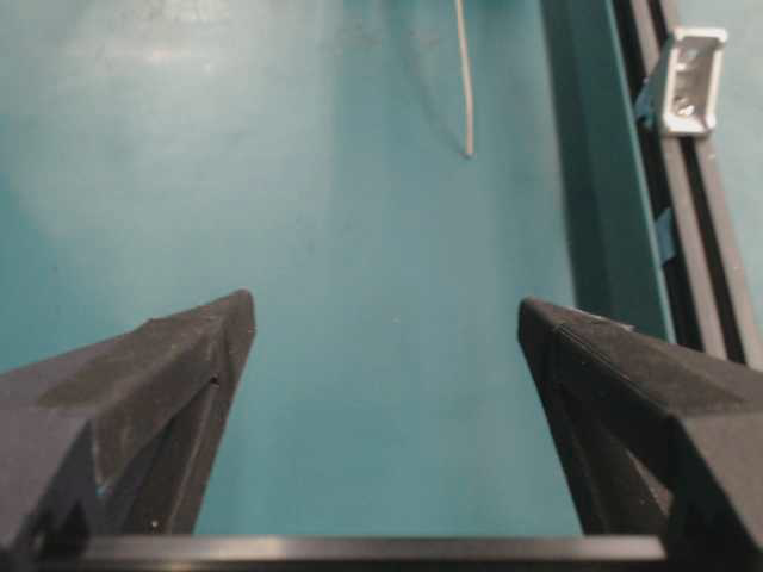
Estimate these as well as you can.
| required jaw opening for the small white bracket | 1.0 in |
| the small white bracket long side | 1.5 in |
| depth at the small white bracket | 11.3 in |
